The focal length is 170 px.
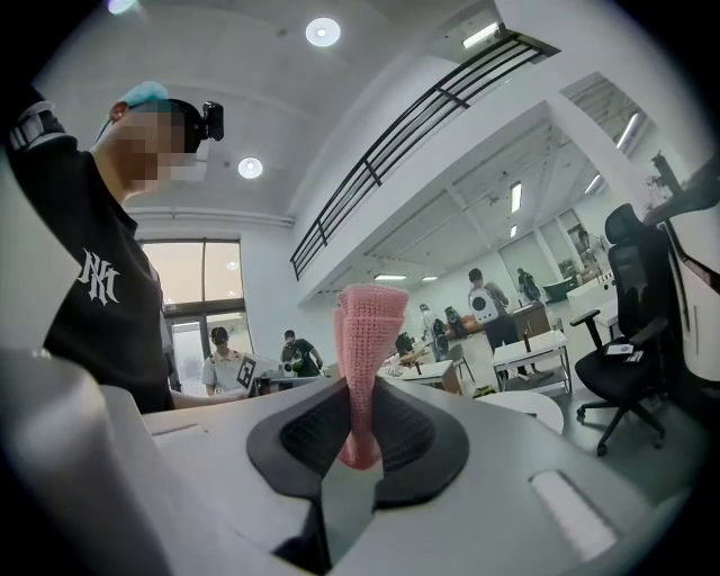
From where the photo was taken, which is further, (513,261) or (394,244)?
(513,261)

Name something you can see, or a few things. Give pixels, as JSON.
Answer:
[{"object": "pink cloth", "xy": [371, 321]}]

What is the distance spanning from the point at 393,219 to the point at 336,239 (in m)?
1.07

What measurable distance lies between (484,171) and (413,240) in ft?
6.04

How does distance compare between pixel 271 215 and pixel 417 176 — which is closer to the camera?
pixel 417 176

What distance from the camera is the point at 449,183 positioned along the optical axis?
69.26 inches

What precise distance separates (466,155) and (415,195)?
69.7 centimetres

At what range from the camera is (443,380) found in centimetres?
168.0

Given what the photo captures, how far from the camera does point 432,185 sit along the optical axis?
1.64 m

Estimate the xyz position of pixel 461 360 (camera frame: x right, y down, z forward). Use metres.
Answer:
(1.747, 1.192, 2.568)

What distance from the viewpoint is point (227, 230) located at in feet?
11.81

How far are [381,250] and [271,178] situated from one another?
138.88 inches

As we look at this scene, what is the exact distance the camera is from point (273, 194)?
416.5 centimetres

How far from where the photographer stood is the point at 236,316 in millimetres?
3414

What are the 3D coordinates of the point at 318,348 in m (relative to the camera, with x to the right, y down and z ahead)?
(-1.080, 1.453, 4.175)

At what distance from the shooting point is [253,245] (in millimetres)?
4034

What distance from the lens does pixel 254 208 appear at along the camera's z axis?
398.2cm
